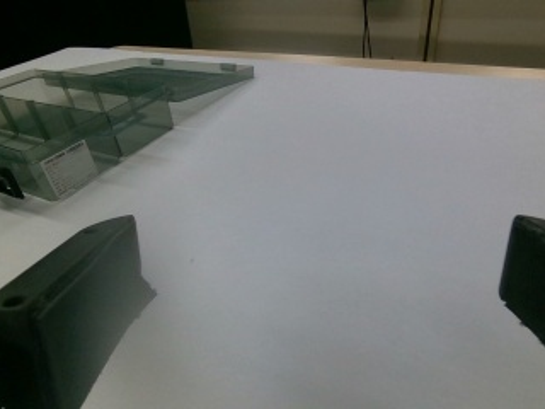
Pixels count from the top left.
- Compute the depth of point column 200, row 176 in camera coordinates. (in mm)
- Around 270 millimetres
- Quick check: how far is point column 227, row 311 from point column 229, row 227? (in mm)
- Around 60 millimetres
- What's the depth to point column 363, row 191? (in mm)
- Around 233 millimetres
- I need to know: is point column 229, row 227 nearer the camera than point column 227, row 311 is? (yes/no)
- No
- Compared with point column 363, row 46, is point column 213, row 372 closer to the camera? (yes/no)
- Yes
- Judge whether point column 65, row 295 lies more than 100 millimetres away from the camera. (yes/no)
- No
